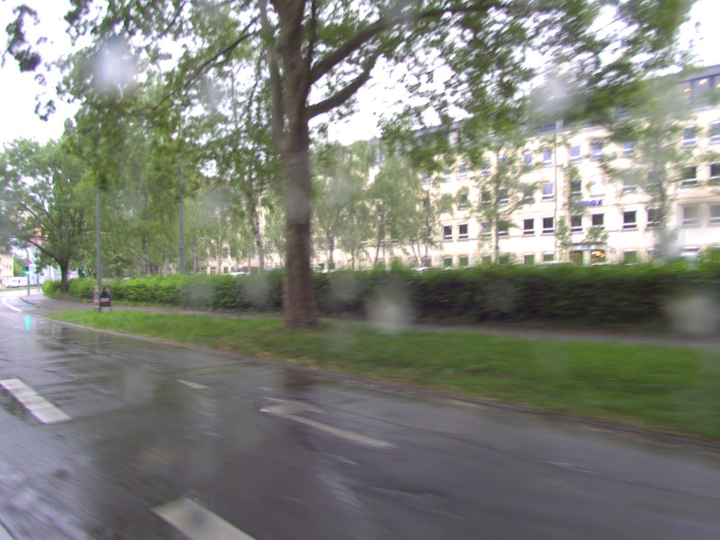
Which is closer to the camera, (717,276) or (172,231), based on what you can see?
(717,276)

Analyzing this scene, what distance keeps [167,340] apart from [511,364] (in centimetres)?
903

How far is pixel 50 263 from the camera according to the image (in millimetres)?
44649

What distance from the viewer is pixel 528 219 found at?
57.3 m

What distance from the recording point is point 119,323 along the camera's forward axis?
16.9 metres

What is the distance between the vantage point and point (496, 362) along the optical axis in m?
8.30

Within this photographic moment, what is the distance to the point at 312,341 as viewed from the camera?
36.3 ft

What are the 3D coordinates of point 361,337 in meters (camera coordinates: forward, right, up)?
(11.40, 0.03, -1.48)

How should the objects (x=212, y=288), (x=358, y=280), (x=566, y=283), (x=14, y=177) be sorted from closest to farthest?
1. (x=566, y=283)
2. (x=358, y=280)
3. (x=212, y=288)
4. (x=14, y=177)

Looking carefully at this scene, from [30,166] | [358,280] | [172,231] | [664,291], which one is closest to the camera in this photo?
[664,291]

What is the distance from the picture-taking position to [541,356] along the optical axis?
8558 mm

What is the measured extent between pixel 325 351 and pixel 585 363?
4.70 meters

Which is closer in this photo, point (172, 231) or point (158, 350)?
point (158, 350)

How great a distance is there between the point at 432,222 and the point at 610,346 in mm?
43495

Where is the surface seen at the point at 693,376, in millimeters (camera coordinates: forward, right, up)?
(7000, 4528, -1406)

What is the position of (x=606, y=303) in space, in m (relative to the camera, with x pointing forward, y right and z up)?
(13.24, 6.36, -0.85)

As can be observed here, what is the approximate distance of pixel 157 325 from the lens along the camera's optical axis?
50.1 ft

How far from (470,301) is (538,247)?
4541 cm

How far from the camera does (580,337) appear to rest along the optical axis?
11.5m

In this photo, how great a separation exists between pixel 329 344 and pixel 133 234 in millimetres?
26762

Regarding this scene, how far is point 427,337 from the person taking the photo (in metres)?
11.3

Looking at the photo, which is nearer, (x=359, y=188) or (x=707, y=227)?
(x=359, y=188)

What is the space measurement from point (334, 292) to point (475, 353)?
30.0 ft
